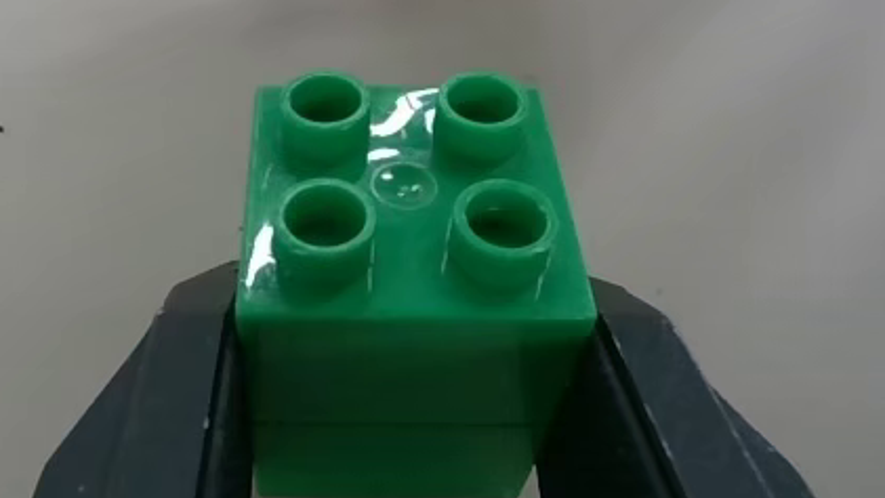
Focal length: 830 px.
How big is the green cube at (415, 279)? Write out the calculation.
Real size ≈ 4.7 cm
Edges: (412, 495), (418, 89)
Size in the image = sqrt((418 - 412)^2 + (495 - 89)^2) = 406 px
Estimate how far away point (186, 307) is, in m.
0.080
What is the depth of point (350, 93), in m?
0.091
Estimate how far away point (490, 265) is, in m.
0.074
